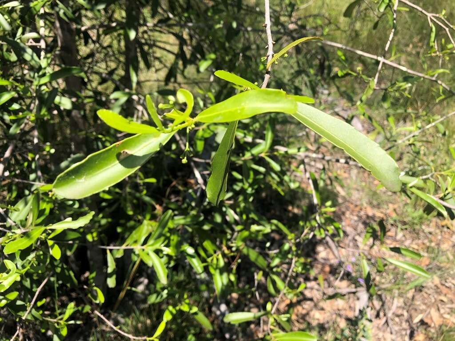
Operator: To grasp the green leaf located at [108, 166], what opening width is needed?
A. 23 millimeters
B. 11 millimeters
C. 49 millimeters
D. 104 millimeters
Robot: A. 23 millimeters
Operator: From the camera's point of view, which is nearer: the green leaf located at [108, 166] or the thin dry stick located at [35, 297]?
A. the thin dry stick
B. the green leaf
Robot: B. the green leaf
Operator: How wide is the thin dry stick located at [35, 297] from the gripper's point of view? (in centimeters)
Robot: 0.4 centimeters
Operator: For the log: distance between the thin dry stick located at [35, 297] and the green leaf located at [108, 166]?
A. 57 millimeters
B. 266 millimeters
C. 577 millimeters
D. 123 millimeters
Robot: B. 266 millimeters
